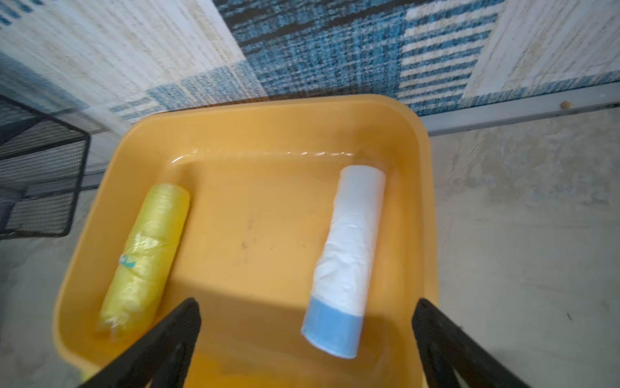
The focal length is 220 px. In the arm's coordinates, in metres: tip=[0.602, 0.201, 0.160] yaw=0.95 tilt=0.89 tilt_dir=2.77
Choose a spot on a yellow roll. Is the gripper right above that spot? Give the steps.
Yellow roll: at (144, 255)
Going straight down, the gripper lands at: (341, 304)
Offset right in the image ≈ -0.218 m
Offset up in the image ≈ 0.041 m
Image right, in the arm's axes = (cos(yaw), sin(yaw)) = (cos(0.95), sin(0.95)) = (0.582, 0.813)
Image up, in the arm's axes = (-sin(yaw), cos(yaw)) = (-0.813, 0.582)
Move = offset right × image right + offset up × image up = -0.218 × (0.582, 0.813) + 0.041 × (-0.813, 0.582) = (-0.160, -0.153) m
Target = tip + move = (0.602, 0.201) + (-0.160, -0.153) = (0.442, 0.048) m
Length of the move = √((-0.160)² + (-0.153)²) = 0.221 m
Lined up (within 0.02 m)? 0.221 ≥ 0.02, so no
